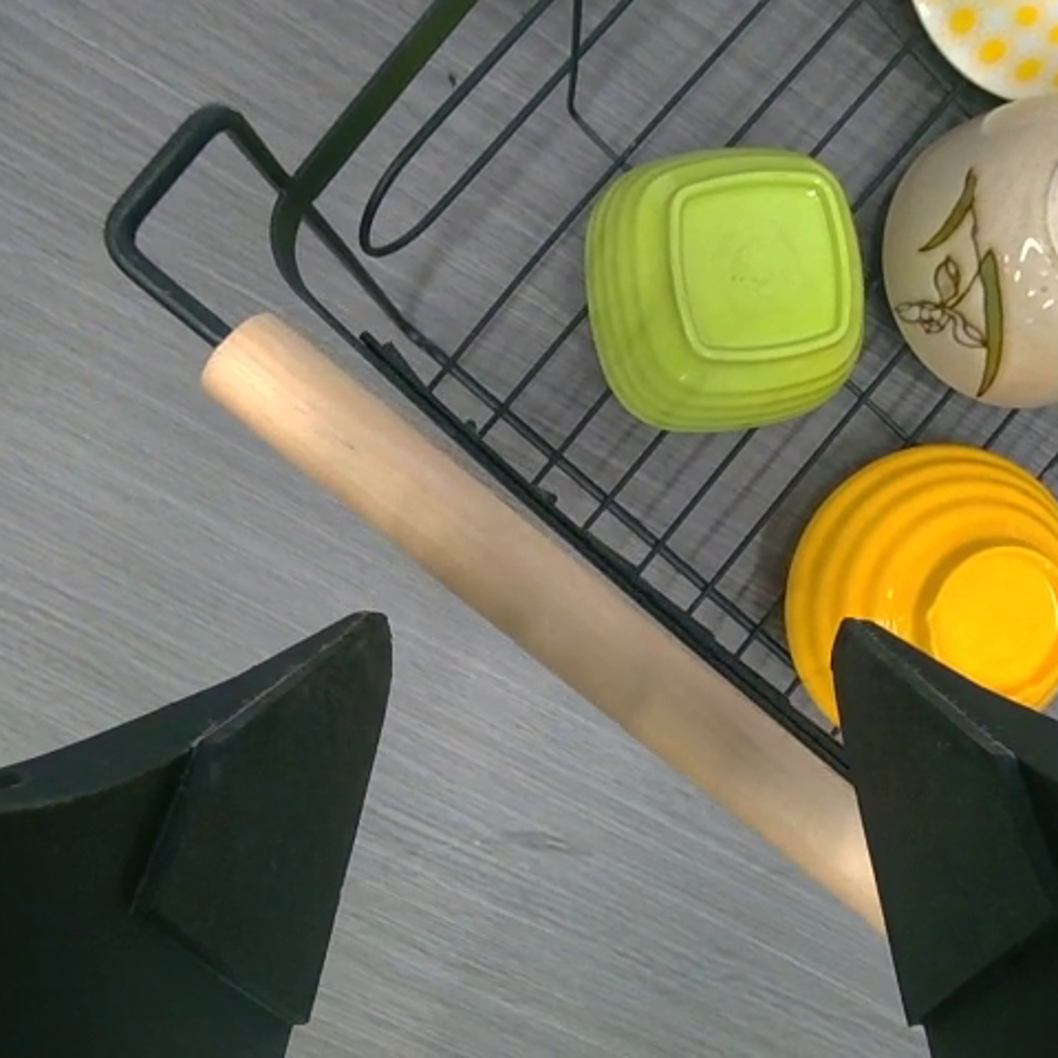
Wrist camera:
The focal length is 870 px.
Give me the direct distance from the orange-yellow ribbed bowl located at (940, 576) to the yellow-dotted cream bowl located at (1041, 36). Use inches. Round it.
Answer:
~8 inches.
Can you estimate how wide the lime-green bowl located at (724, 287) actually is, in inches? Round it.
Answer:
~4 inches.
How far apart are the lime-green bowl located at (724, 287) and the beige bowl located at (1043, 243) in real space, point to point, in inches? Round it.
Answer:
~4 inches.
